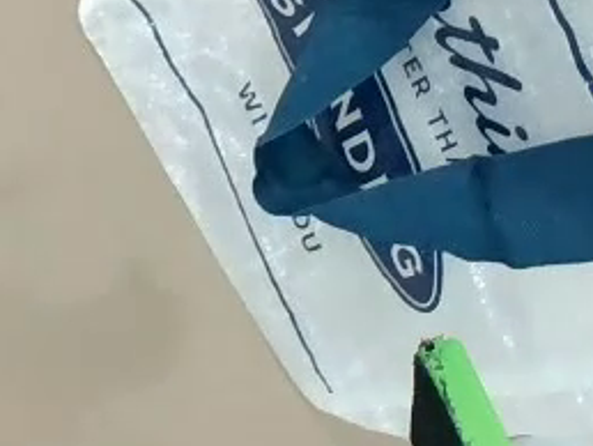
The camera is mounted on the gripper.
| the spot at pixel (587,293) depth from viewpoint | 0.250 meters |
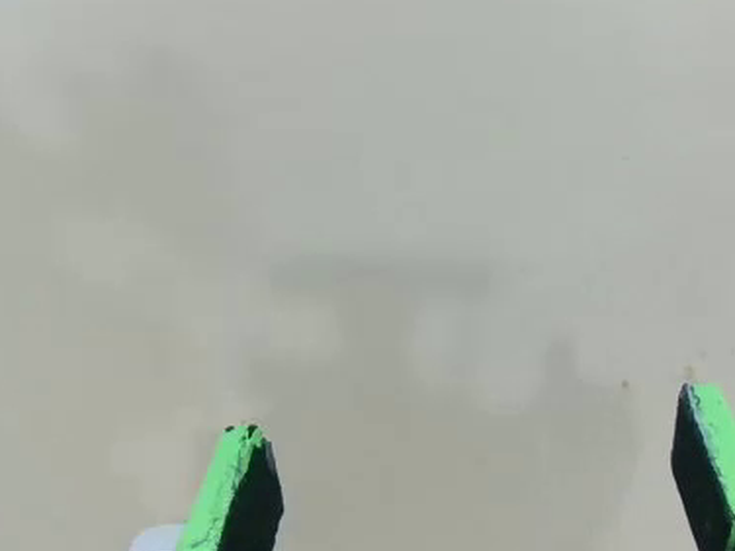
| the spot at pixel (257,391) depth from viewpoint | 0.245 meters |
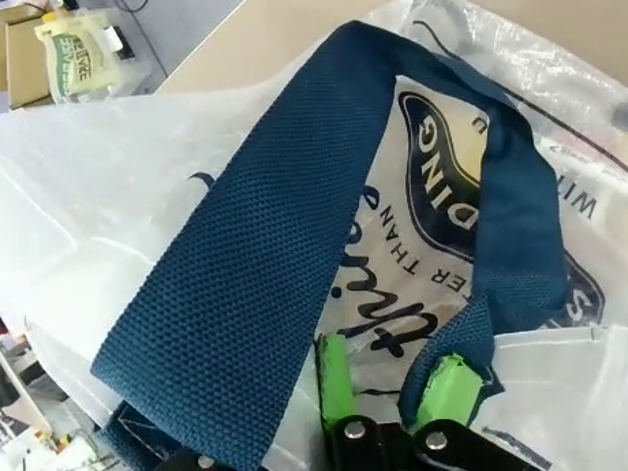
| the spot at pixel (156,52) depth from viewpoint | 1.718 meters |
